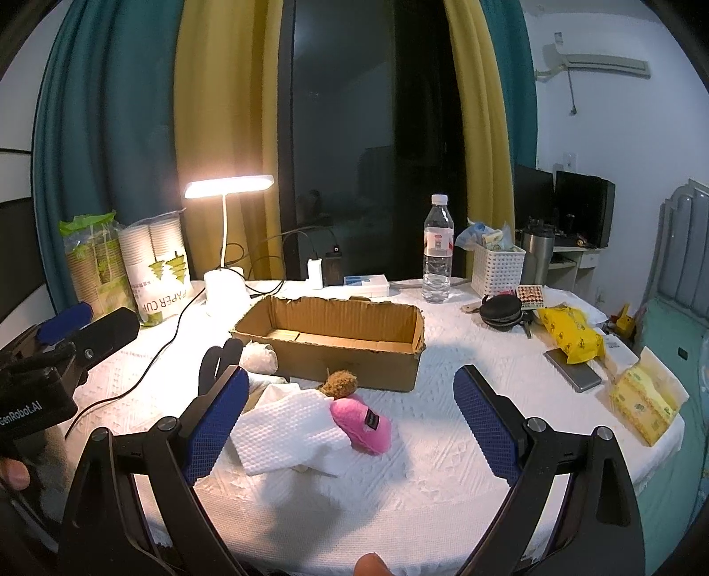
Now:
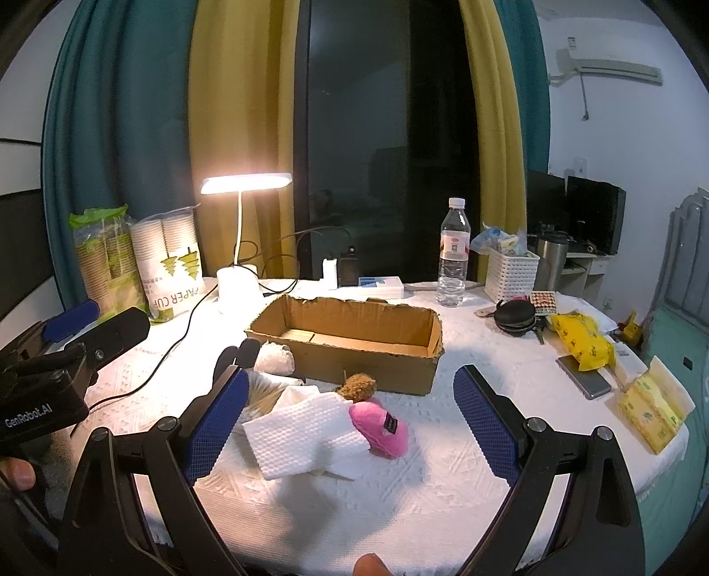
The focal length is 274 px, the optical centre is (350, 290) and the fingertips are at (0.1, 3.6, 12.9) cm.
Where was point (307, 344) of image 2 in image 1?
[290, 343]
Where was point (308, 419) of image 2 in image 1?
[289, 415]
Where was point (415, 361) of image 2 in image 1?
[397, 358]
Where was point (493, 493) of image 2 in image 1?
[479, 489]
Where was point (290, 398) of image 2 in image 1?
[271, 395]
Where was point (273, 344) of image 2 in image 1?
[256, 343]
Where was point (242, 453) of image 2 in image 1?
[228, 450]
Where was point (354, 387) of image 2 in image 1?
[335, 384]
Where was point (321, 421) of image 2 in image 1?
[301, 417]
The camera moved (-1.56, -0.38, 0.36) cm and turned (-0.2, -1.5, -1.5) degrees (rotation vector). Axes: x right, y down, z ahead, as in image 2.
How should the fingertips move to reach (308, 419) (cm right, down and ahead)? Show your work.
In image 1: (289, 415)
Lens distortion: too large to triangulate
Estimated depth ≈ 22.6 cm
Right of the camera ≈ -3.8 cm
Down from the camera ≈ 11.7 cm
Offset = (right, down, depth) - fingertips = (-3.8, 11.7, 22.6) - (0.1, 3.6, 12.9) = (-3.9, 8.1, 9.7) cm
Between the fingers? no
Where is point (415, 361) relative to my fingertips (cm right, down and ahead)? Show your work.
In image 1: (397, 358)
Lens distortion: too large to triangulate
Estimated depth ≈ 30.3 cm
Right of the camera ≈ 7.6 cm
Down from the camera ≈ 8.3 cm
Offset = (right, down, depth) - fingertips = (7.6, 8.3, 30.3) - (0.1, 3.6, 12.9) = (7.5, 4.7, 17.4) cm
Between the fingers? no
